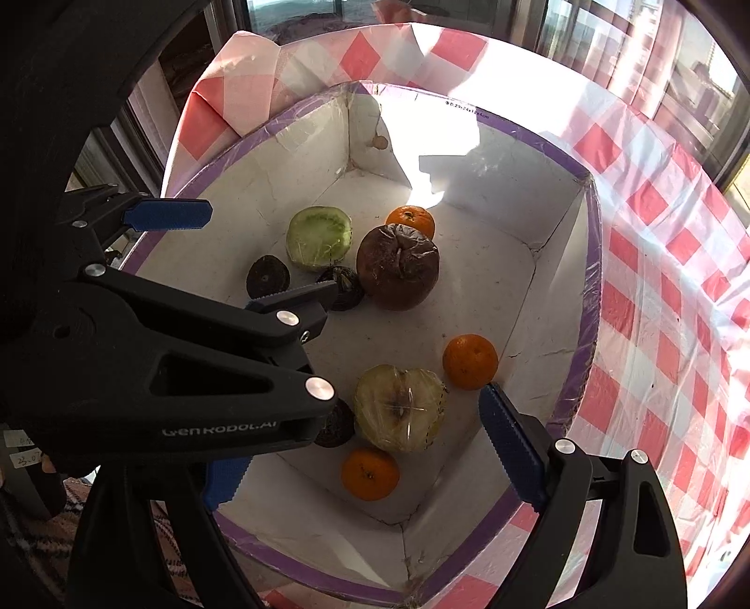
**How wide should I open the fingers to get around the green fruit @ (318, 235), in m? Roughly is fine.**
Roughly 0.06 m

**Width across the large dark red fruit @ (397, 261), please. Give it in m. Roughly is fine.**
Roughly 0.06 m

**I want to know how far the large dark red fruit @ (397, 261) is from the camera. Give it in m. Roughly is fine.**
Roughly 0.20 m

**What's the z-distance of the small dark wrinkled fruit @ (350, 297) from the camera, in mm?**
Roughly 232 mm

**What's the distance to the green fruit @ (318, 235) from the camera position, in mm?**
Roughly 238 mm

